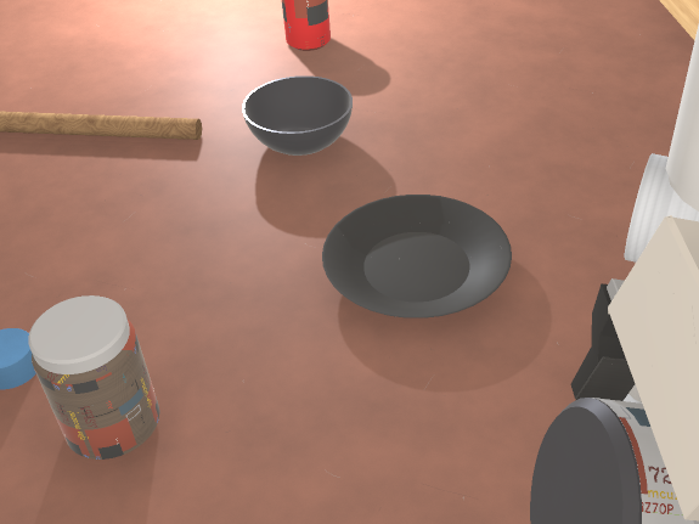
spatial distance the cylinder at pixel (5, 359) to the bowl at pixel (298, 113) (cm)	46.2
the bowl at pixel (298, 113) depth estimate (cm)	104.8
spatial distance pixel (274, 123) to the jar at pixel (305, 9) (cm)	20.7
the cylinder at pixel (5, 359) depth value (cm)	74.7
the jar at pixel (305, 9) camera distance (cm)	114.9
